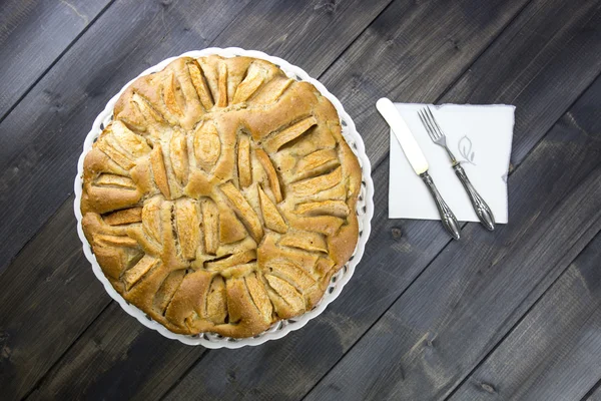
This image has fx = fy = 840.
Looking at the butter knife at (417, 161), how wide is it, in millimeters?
roughly 18 mm
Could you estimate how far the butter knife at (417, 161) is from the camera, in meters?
roughly 0.936 m
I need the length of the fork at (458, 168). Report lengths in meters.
roughly 0.158 m
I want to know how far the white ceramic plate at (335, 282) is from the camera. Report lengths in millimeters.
roughly 859 mm
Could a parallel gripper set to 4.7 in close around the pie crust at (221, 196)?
no
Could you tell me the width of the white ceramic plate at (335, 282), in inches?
roughly 12.0 in
